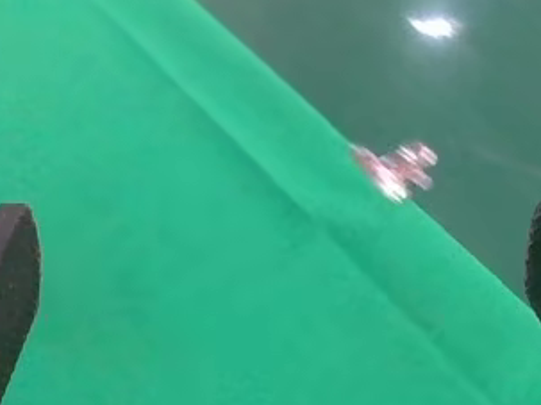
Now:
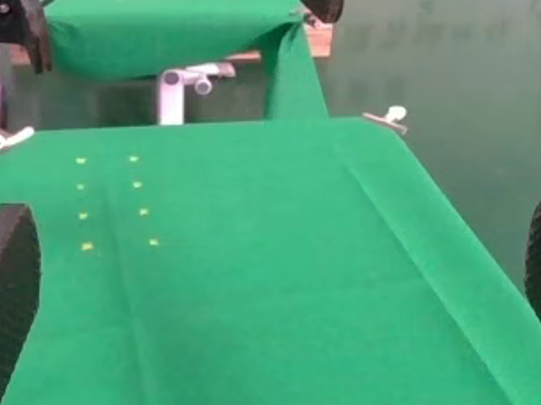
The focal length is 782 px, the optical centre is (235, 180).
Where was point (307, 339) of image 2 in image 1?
[77, 192]
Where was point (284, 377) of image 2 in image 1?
[57, 236]
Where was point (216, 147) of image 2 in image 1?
out of view
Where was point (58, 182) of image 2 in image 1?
out of view
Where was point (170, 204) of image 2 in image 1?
out of view
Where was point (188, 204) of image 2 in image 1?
out of view
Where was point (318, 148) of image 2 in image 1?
out of view
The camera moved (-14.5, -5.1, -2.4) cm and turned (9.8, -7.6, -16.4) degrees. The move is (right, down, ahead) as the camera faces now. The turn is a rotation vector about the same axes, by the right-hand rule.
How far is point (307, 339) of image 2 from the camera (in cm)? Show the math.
Same point in image 1: (77, 192)
Lens distortion: small
Without the rotation = (77, 192) rotated by (-9.8, 7.6, 16.4) degrees = (164, 294)
Disparity in x = 164 - 307 = -143 px
Pixels from centre = 164 - 235 = -71 px
Depth = (focal length · move right - pixels from centre · move ahead) / disparity = (782 · (-14.5) - (-71) · (-2.4)) / (-143) = (-11339 - 170.4) / (-143) = -11509.4 / (-143) = 80.5 cm
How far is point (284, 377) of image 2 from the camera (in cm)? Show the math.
Same point in image 1: (57, 236)
Lens distortion: small
Without the rotation = (57, 236) rotated by (-9.8, 7.6, 16.4) degrees = (132, 330)
Disparity in x = 132 - 284 = -152 px
Pixels from centre = 132 - 235 = -103 px
Depth = (focal length · move right - pixels from centre · move ahead) / disparity = (782 · (-14.5) - (-103) · (-2.4)) / (-152) = (-11339 - 247.2) / (-152) = -11586.2 / (-152) = 76.2 cm
